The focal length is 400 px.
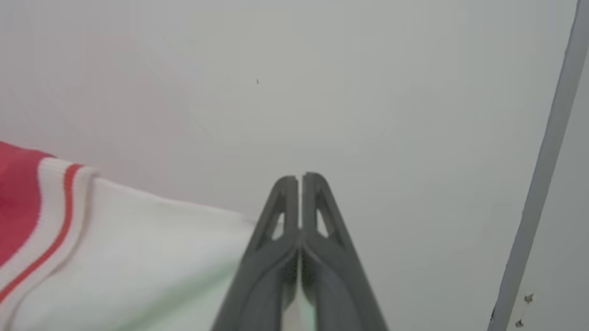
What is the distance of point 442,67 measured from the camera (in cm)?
34.6

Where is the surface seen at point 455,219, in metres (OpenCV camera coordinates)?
(0.151, 0.051, 0.386)

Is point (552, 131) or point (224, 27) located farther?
point (552, 131)

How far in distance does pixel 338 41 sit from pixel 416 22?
7.2 cm

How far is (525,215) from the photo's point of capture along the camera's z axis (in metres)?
0.40

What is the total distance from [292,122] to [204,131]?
2.99 inches

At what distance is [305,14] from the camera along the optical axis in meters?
0.33

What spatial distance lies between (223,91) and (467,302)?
32.0cm

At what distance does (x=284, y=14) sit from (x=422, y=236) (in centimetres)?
24.0

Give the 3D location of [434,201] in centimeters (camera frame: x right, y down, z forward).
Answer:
(12.9, 3.3, 37.6)

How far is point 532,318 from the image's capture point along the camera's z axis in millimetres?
462

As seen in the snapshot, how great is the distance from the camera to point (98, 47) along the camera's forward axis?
33.0cm

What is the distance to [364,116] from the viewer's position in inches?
13.57

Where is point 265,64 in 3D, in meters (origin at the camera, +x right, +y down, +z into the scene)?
(-0.025, -0.086, 0.336)

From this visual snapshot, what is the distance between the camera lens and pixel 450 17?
0.34 metres

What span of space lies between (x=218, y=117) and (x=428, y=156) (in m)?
0.19

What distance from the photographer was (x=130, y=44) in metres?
0.33

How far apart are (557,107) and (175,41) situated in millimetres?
361

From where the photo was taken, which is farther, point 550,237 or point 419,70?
point 550,237

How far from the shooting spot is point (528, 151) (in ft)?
1.25
